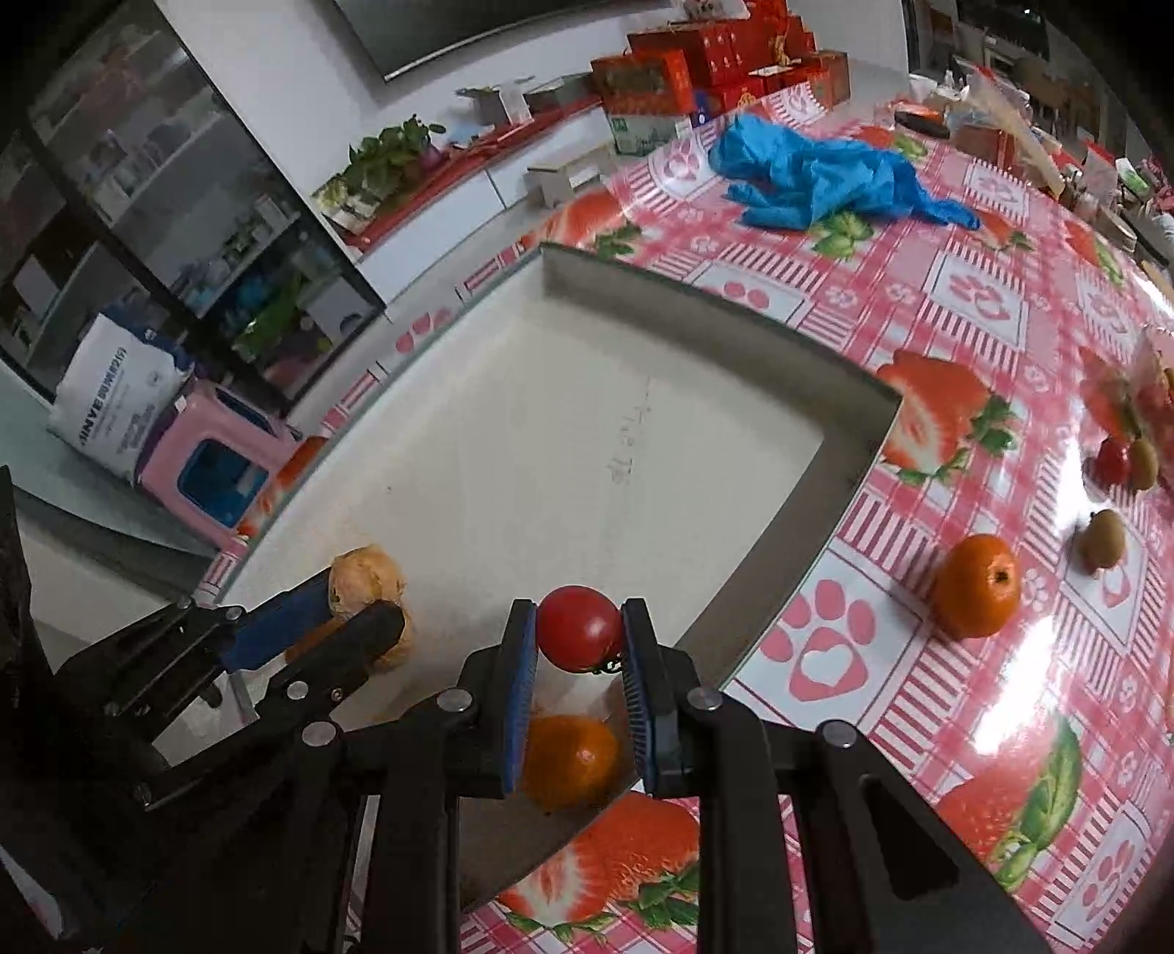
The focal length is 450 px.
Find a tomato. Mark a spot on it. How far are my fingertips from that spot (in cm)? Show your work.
Where the fingertips would meet: pixel (578, 626), depth: about 12.9 cm
Tomato: pixel (580, 630), depth: about 11.1 cm
Ahead = object depth - fingertip depth = 11.1 - 12.9 = -1.8 cm
Right of the fingertips: about 0.0 cm
Down from the fingertips: about -0.4 cm
Distance = sqrt(ahead^2 + right^2 + down^2) = sqrt((-1.8)^2 + 0.0^2 + (-0.4)^2) = 1.8 cm
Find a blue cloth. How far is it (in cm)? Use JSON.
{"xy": [797, 180], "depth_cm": 23.3}
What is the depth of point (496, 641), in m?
0.175
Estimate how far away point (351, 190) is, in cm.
110.3
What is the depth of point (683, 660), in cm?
9.4
